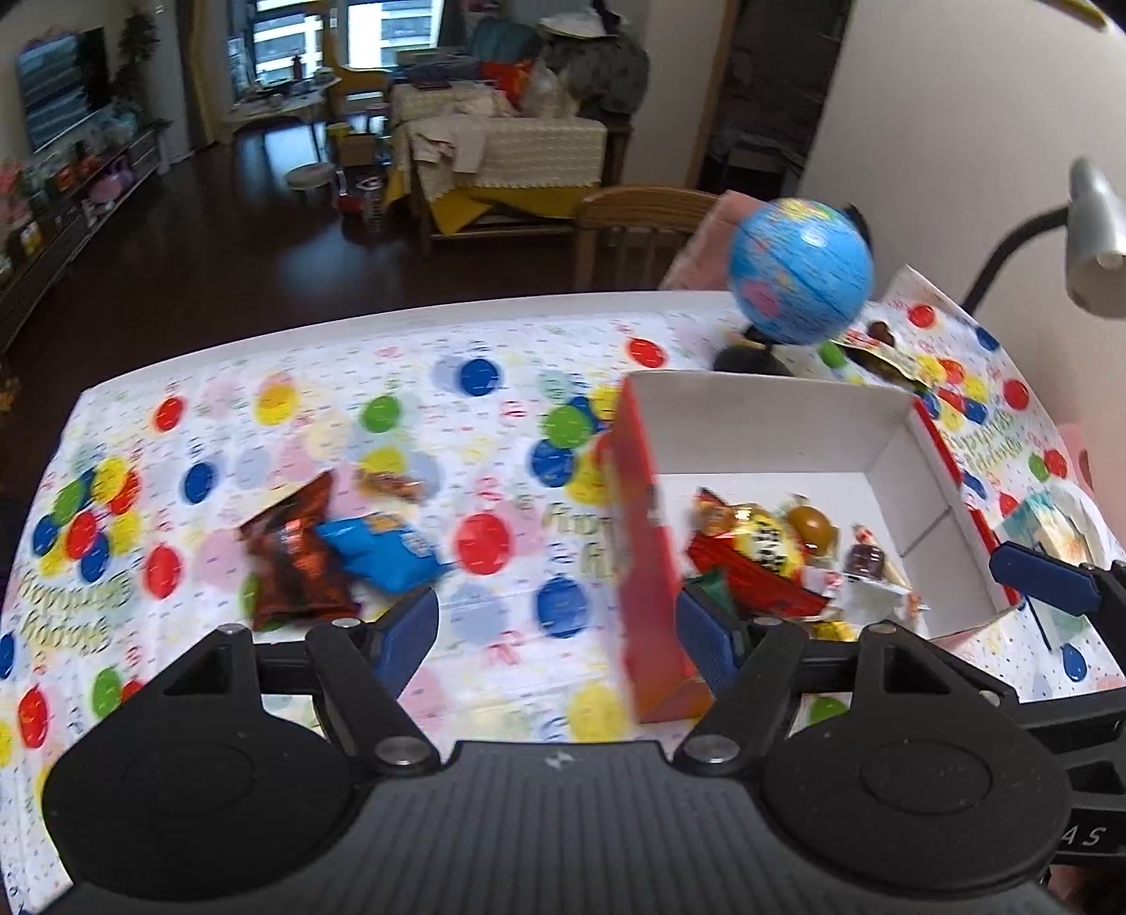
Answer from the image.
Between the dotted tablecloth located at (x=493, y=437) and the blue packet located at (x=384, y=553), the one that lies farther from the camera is the dotted tablecloth.
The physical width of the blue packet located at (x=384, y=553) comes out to 4.0 centimetres.
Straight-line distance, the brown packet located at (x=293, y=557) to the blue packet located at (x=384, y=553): 5.9 centimetres.
